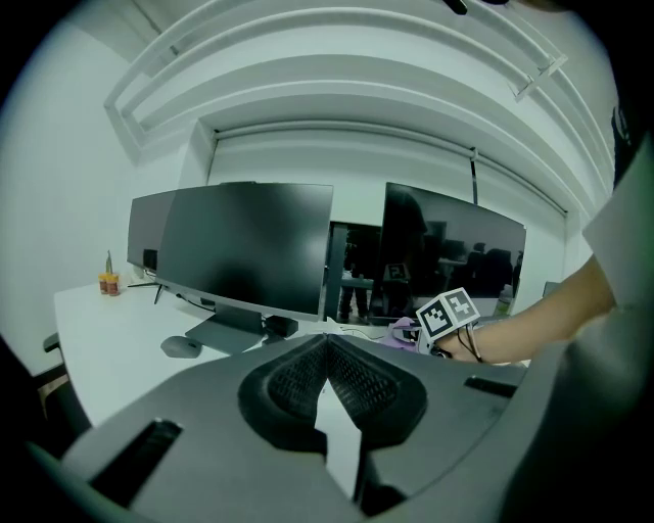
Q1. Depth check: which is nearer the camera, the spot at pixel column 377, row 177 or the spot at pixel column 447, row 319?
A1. the spot at pixel column 447, row 319

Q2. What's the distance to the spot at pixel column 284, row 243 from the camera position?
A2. 34.9 centimetres

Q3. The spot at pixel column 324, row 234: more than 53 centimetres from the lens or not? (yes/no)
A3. no

